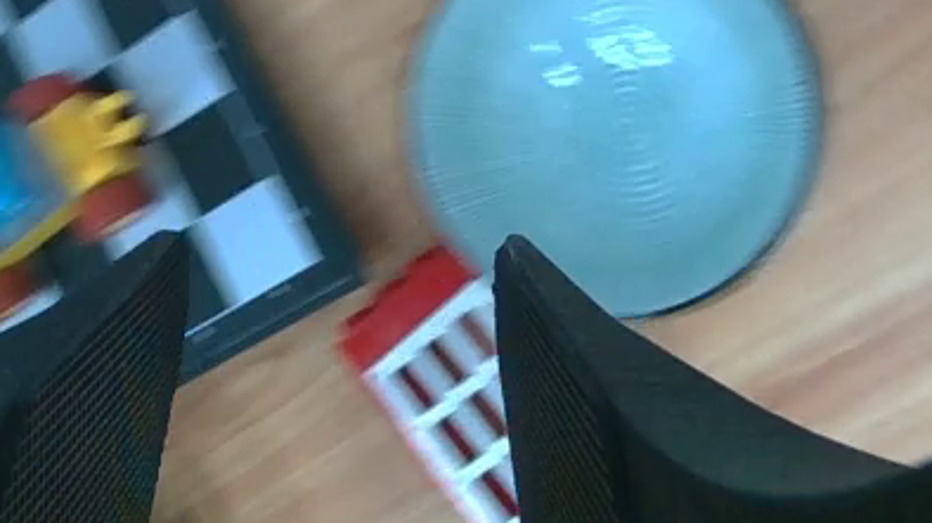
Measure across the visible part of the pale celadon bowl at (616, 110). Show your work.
Real size ≈ 11.6 cm
Opposite edges: (417, 46), (817, 170)
Size in pixels = √((817 − 417)² + (170 − 46)²) = 419 px
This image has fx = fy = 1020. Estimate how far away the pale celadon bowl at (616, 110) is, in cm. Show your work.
Depth = focal length × real size ÷ size in pixels = 1020 × 11.6 ÷ 419 = 28.2 cm
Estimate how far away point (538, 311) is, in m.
0.11
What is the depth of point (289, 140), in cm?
37.3
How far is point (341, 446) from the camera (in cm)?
38.7
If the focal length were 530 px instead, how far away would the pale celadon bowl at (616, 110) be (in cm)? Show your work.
Depth = focal length × real size ÷ size in pixels = 530 × 11.6 ÷ 419 = 14.7 cm
